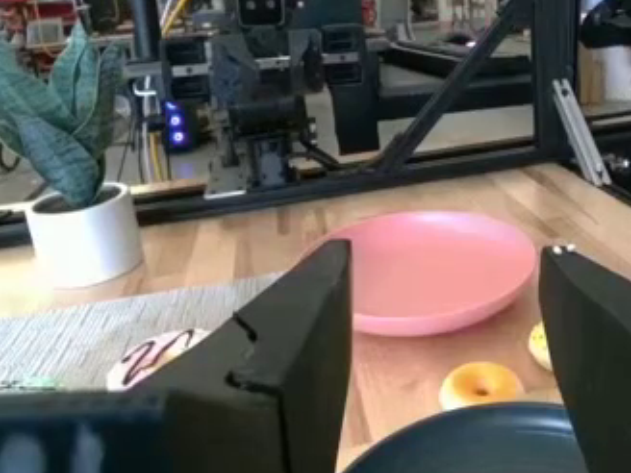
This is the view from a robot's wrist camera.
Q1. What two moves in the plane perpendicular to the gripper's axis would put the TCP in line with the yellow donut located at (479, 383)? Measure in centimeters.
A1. 3.7 to the right, 19.2 down

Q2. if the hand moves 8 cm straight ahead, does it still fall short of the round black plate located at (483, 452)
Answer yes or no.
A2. yes

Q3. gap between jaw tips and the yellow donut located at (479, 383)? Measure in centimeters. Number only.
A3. 28.2

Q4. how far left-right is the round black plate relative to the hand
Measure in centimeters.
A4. 3.1 to the right

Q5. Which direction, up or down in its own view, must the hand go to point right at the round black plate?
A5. down

